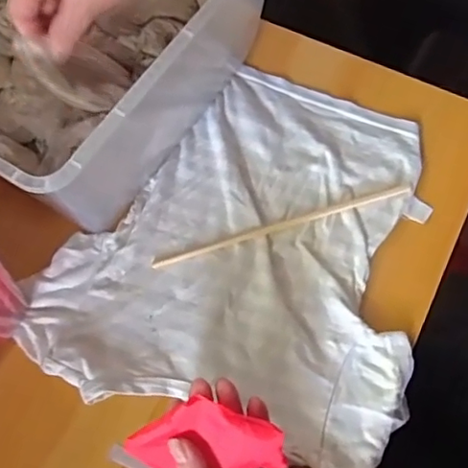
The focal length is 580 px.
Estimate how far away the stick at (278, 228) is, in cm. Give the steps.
Edge pixels: (152, 264), (409, 187)
Real span ≈ 22.5 cm
Span in pixels = √((409 − 152)² + (264 − 187)²) = 268 px
Distance from the camera = focal length × real span ÷ span in pixels = 580 × 22.5 ÷ 268 = 48.7 cm
